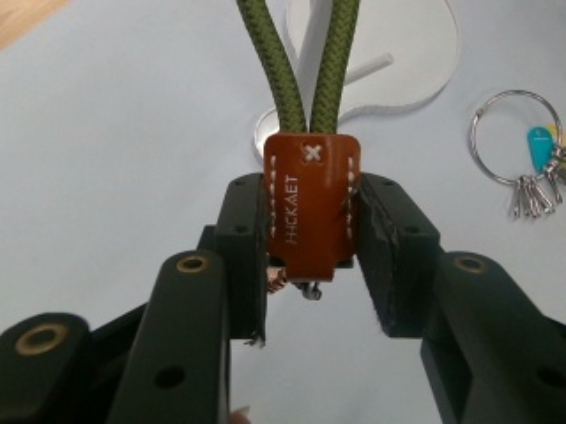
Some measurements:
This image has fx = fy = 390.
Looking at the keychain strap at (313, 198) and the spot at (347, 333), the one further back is the spot at (347, 333).
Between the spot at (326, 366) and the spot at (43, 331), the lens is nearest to the spot at (43, 331).
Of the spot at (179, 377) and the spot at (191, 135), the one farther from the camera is the spot at (191, 135).
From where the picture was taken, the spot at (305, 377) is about 28.7 cm away.
